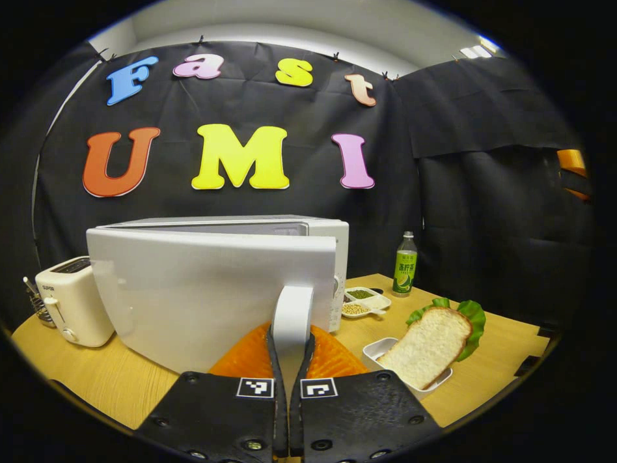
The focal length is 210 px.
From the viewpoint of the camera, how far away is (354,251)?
838mm

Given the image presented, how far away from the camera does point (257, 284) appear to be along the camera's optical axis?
14.1 centimetres

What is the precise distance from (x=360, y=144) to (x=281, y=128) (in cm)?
35.8

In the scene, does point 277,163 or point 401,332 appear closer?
point 401,332

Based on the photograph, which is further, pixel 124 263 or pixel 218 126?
pixel 218 126

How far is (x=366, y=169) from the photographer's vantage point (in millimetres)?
858

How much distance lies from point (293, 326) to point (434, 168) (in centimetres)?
112.3

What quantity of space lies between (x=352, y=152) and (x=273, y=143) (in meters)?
0.342

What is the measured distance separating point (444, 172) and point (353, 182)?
52.5cm

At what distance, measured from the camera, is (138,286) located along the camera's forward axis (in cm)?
14.1

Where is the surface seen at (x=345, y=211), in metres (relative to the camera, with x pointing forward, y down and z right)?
(0.819, -0.088, 0.150)

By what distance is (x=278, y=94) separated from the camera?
0.701 meters

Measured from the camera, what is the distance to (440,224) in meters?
0.922

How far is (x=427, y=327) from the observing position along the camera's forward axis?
0.730 feet

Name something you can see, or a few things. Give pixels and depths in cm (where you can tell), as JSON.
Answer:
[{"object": "door handle", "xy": [293, 315], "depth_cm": 11.7}, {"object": "toaster", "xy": [72, 302]}, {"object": "wooden worktop", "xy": [476, 381]}, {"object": "bottle", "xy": [406, 264], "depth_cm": 52.5}, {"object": "sandwich tray", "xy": [381, 350], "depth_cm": 27.5}, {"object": "microwave", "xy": [327, 235]}]

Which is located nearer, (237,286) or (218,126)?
(237,286)

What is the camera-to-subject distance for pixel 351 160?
32.41 inches

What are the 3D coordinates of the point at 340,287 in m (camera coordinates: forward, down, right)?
(0.351, 0.111, 0.057)
